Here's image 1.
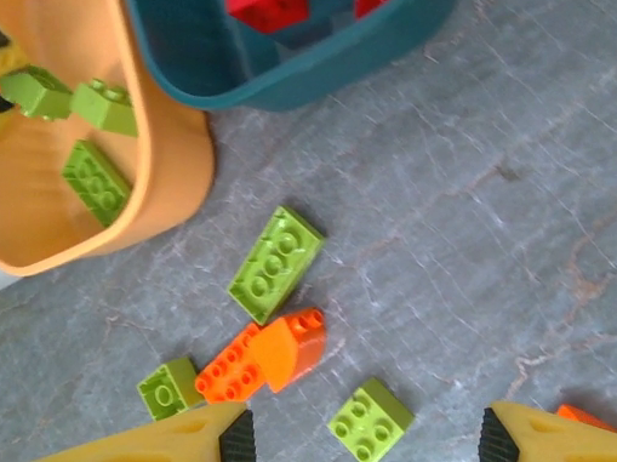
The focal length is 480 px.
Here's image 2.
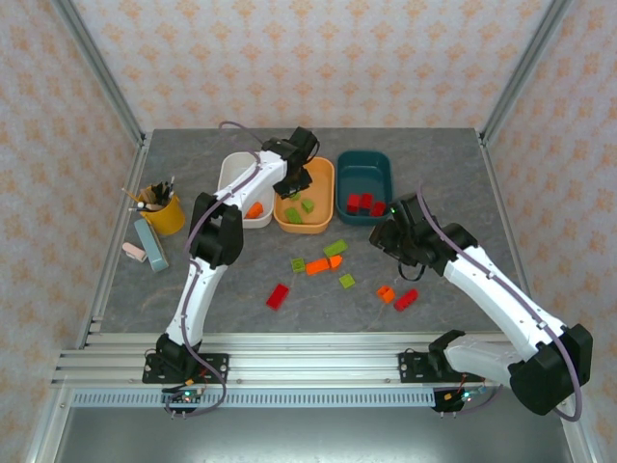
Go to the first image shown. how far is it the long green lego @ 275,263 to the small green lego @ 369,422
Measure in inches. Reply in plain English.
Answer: Measured in 3D, the distance from the long green lego @ 275,263 to the small green lego @ 369,422 is 4.0 inches.
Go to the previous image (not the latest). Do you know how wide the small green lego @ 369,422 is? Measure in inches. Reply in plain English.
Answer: The breadth of the small green lego @ 369,422 is about 1.4 inches.
